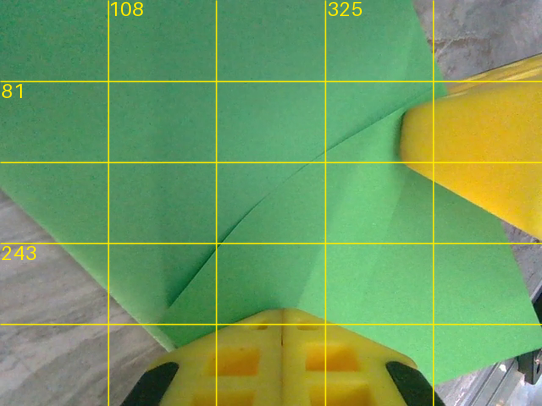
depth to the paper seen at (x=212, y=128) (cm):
6.9
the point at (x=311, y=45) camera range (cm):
7.8
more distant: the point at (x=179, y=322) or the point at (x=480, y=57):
point at (x=480, y=57)
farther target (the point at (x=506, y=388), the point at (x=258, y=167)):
point at (x=506, y=388)
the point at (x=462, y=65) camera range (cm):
12.2
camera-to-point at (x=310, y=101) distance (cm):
8.1
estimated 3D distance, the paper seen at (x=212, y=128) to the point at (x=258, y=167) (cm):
1.4
